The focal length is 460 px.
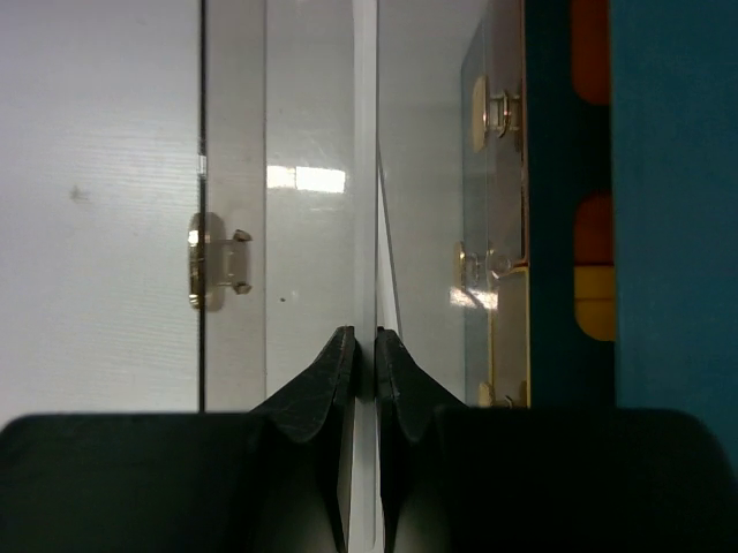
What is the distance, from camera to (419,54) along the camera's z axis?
1.203 ft

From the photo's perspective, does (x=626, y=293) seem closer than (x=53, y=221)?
Yes

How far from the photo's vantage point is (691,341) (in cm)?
13.3

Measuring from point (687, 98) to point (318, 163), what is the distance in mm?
270

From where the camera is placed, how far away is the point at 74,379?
36.7cm

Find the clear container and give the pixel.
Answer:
(302, 127)

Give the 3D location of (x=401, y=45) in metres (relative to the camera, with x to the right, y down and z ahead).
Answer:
(0.030, -0.186, 0.366)

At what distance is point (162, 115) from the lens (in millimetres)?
369

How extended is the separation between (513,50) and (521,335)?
0.470ft

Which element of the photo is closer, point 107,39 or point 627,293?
point 627,293

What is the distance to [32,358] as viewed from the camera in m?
0.367

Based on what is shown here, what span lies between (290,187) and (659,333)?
0.951 feet

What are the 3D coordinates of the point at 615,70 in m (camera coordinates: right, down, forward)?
(0.075, -0.061, 0.135)

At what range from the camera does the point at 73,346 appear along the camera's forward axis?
36.7 centimetres

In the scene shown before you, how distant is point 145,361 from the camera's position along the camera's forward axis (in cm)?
36.7

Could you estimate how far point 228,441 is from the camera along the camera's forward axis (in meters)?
0.037

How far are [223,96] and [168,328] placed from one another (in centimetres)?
19.4
